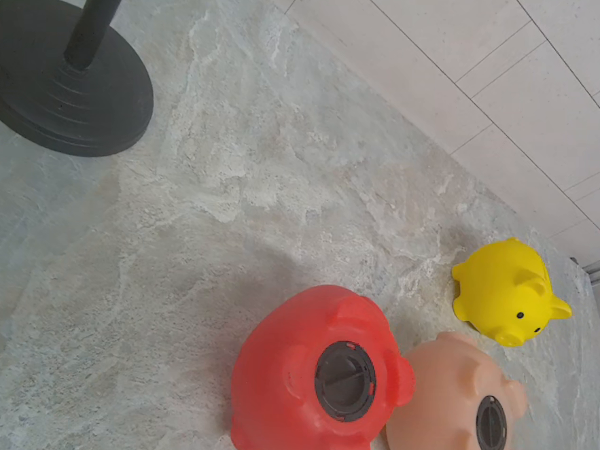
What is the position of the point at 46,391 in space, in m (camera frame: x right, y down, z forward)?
(-0.132, 0.083, 0.257)

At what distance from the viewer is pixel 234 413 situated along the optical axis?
285 millimetres

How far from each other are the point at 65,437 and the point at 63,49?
8.85 inches

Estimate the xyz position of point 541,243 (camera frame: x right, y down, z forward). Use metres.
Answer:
(0.431, 0.033, 0.765)

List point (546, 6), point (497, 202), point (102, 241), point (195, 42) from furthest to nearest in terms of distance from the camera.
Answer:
point (497, 202)
point (546, 6)
point (195, 42)
point (102, 241)

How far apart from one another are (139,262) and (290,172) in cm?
16.9

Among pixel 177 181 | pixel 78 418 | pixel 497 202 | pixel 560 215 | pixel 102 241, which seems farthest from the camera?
pixel 560 215

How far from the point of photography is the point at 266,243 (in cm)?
38.4

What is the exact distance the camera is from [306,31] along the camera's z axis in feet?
1.80

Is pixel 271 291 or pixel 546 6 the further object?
pixel 546 6

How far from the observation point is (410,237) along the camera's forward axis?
0.52 m

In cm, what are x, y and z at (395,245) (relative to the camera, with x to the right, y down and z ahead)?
(10.7, 2.2, 49.5)

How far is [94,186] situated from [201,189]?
76 millimetres

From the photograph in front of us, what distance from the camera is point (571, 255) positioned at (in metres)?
0.87

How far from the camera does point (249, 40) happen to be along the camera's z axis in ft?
1.56

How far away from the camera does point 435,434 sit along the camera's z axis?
0.32m

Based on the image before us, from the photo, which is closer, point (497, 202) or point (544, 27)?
point (544, 27)

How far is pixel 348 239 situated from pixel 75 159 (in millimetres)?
241

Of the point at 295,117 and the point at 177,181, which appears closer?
the point at 177,181

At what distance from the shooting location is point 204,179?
0.37 metres

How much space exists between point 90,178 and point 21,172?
1.48 inches

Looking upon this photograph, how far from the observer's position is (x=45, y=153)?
12.13 inches

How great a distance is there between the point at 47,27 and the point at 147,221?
0.437ft
